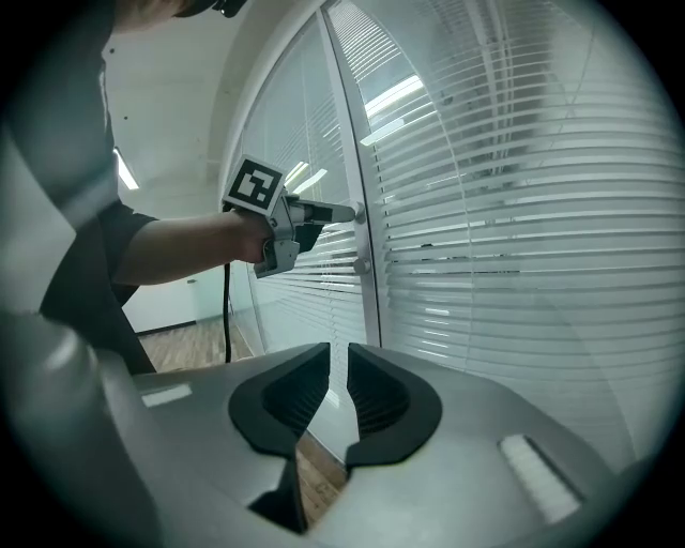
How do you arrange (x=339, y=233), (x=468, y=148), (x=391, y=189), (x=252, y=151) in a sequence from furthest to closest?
(x=252, y=151) > (x=339, y=233) > (x=391, y=189) > (x=468, y=148)

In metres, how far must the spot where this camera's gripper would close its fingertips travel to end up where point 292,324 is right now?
0.506

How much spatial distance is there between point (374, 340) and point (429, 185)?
0.298 meters

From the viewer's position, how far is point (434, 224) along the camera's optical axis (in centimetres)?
22.2

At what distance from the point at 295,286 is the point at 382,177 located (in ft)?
1.282

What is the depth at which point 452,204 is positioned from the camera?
19.9 cm

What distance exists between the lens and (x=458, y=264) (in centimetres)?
20.6

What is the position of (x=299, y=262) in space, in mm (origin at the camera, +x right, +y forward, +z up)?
(-129, 468, 23)

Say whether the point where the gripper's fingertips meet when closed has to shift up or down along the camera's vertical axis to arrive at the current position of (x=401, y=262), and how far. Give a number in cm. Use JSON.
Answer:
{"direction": "up", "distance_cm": 6.7}

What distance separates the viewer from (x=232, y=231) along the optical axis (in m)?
0.188

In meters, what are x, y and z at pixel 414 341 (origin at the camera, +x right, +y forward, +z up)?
(0.129, 0.262, -0.128)

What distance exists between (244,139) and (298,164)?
930 mm

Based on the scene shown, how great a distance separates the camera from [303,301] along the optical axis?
0.479 m

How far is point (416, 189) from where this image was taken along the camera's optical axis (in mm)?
230

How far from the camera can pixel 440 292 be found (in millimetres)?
228

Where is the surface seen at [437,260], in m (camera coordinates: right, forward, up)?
(0.146, 0.227, 0.015)

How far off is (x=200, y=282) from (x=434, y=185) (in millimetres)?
3050

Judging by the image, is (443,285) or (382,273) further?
(382,273)

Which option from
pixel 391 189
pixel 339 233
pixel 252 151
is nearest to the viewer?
pixel 391 189

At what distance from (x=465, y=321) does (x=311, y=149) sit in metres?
0.509

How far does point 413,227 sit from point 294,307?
1.447ft

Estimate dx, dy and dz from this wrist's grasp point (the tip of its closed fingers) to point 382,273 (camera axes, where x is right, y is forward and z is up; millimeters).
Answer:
(80, 184, 48)

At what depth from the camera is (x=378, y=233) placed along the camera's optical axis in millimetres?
286

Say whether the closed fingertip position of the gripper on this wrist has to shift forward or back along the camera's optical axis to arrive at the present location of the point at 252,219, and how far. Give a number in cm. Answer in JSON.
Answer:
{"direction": "forward", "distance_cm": 8.5}

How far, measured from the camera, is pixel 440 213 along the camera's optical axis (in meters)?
0.213

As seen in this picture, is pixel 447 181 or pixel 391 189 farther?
pixel 391 189

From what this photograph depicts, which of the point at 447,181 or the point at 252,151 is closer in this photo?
the point at 447,181
